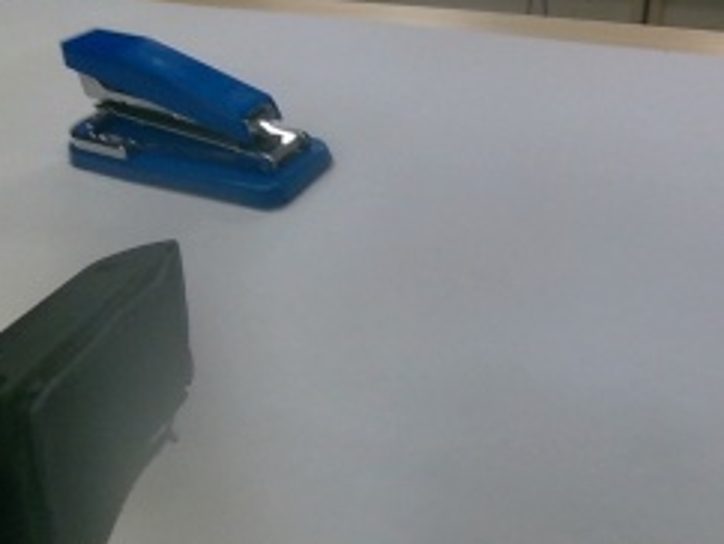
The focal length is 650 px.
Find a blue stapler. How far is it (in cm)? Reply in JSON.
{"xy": [183, 133], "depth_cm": 29.6}
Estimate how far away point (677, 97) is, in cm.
34.1
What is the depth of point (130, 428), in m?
0.074
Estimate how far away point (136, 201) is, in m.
0.293
